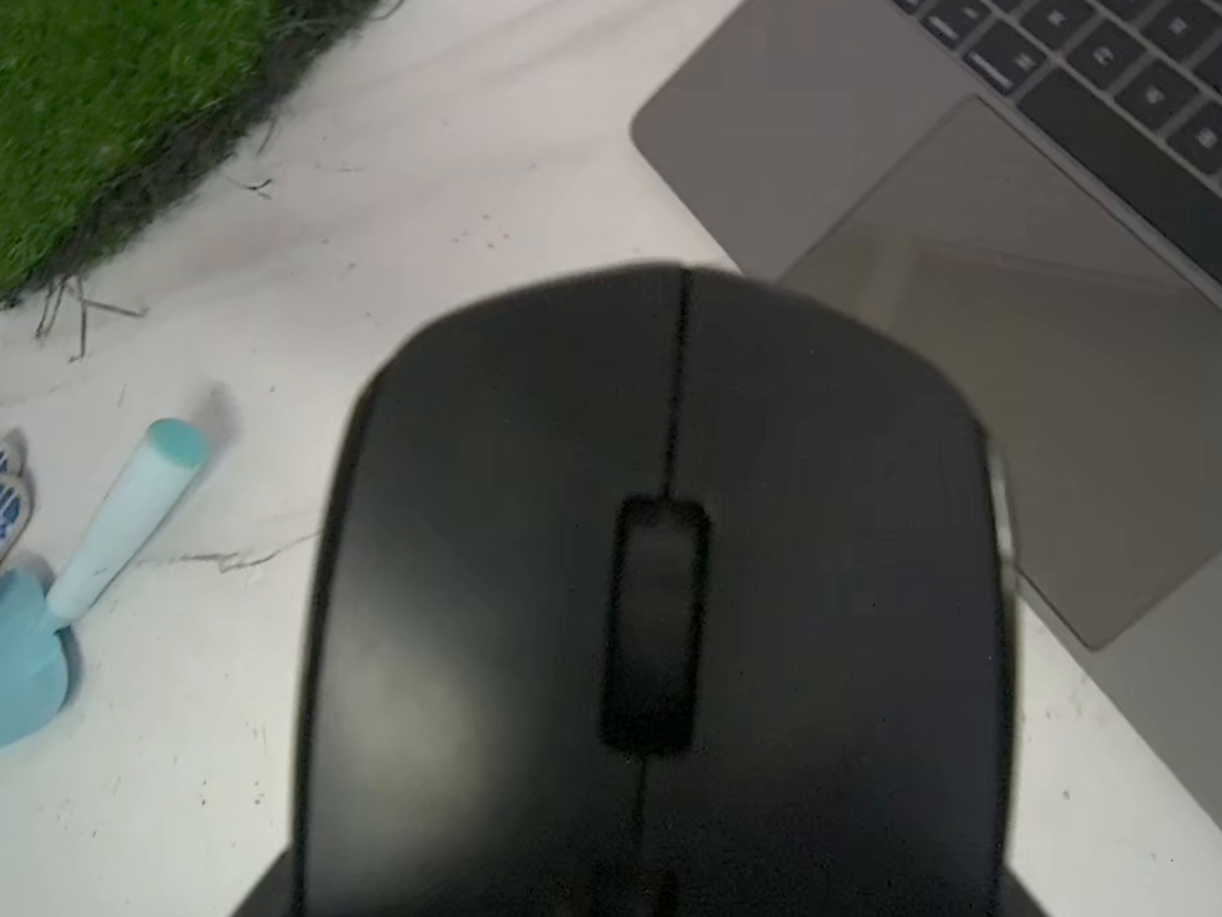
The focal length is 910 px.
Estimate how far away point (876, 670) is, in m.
0.068
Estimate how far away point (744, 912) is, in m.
0.067
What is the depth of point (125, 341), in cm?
43.9
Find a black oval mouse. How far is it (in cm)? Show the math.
Pixel: (622, 836)
Opposite edges: (299, 732), (1012, 738)
Size in the image = sqrt((1012 - 299)^2 + (738 - 732)^2) = 713 px
True size ≈ 5.4 cm
Distance from the camera = focal length * true size / size in the image = 910 * 5.4 / 713 = 6.9 cm
